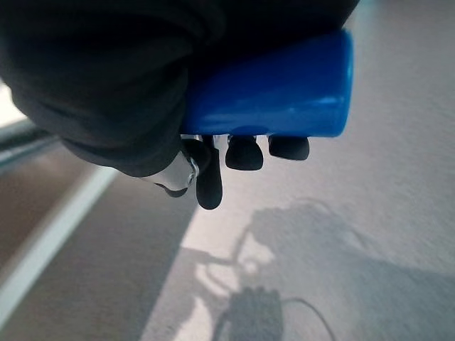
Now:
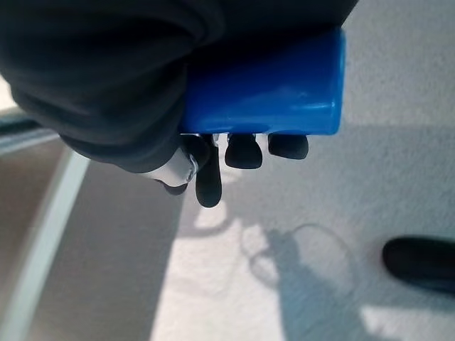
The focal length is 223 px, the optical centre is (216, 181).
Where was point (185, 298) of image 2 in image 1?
out of view
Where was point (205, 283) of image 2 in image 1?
out of view
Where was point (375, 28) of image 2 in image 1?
[377, 131]
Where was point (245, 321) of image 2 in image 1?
out of view
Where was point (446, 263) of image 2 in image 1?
out of view
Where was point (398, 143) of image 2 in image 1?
[399, 242]
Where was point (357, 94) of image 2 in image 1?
[359, 186]
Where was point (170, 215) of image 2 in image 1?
[154, 276]
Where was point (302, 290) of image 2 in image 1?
out of view
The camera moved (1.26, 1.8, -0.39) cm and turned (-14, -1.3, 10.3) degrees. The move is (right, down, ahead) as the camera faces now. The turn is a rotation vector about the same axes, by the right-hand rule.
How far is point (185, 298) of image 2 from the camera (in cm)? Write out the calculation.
Same point in image 1: out of view, so can't triangulate
Depth by eye ≈ 43.8 cm
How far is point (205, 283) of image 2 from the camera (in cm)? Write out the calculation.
Same point in image 1: out of view, so can't triangulate
Depth by eye ≈ 43.8 cm
